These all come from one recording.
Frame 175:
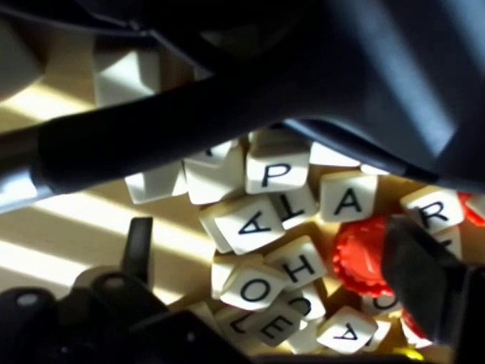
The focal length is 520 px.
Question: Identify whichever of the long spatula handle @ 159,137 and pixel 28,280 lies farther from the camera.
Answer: Pixel 28,280 sits farther back.

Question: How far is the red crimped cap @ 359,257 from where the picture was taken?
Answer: About 192 mm.

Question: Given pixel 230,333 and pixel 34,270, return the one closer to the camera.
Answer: The nearer one is pixel 34,270.

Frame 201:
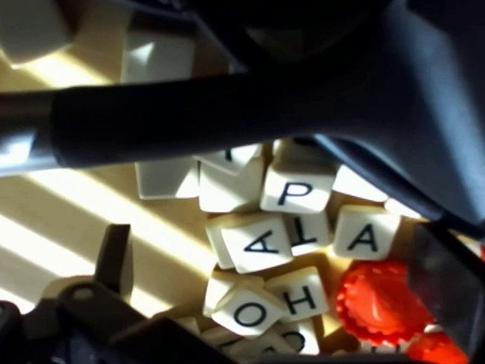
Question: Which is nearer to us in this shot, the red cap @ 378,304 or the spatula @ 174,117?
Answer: Looks like the spatula.

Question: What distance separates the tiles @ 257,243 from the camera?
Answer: I'd say 162 mm.

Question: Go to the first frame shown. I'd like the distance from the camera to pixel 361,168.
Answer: I'd say 178 mm.

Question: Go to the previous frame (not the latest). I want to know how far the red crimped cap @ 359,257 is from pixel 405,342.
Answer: Best guess: 62 mm.

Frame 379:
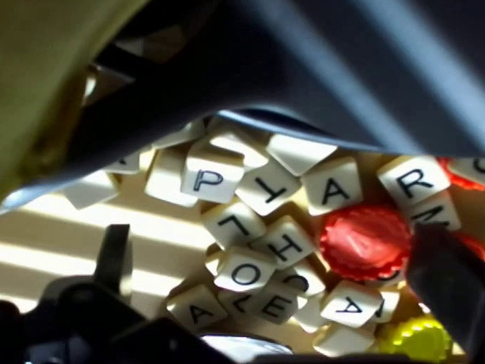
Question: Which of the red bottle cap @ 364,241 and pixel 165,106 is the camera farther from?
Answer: The red bottle cap @ 364,241 is further away.

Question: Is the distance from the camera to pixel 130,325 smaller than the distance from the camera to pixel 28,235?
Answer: yep

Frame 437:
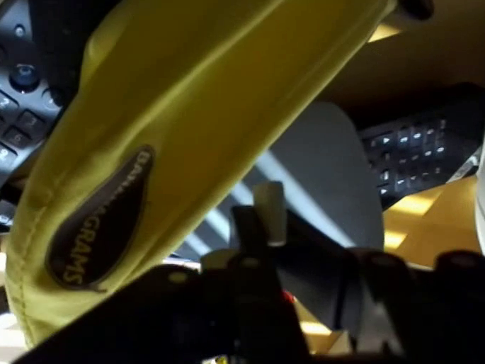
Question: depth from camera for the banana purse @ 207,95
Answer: The banana purse @ 207,95 sits about 181 mm away.

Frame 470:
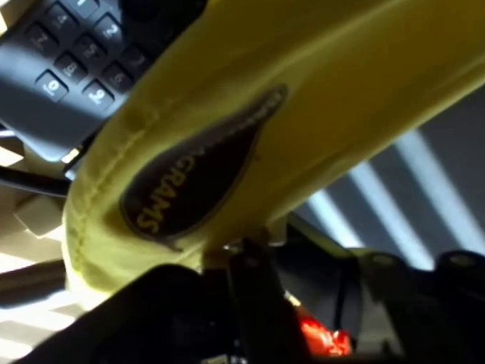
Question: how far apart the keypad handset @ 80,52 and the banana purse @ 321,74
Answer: It comes to 82 mm.

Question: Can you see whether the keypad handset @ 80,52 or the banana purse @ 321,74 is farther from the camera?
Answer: the keypad handset

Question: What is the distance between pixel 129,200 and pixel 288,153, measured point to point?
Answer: 44 mm

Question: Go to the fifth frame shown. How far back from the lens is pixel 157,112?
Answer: It's roughly 124 mm from the lens.

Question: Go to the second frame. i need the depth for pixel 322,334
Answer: It's about 197 mm away.

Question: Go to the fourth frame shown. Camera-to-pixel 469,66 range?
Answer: Looks like 305 mm.

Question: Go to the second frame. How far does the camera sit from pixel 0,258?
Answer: The depth is 167 mm.

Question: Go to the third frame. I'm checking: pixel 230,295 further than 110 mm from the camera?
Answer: yep

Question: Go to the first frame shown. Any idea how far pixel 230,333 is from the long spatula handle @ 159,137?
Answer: ~113 mm

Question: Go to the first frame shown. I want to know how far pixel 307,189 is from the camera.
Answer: 175 mm.

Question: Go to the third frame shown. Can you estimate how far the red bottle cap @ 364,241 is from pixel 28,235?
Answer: About 125 mm.

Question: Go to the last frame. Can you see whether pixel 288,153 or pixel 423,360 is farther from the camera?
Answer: My answer is pixel 288,153.

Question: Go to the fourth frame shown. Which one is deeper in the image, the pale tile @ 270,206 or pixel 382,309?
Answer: The pale tile @ 270,206 is more distant.

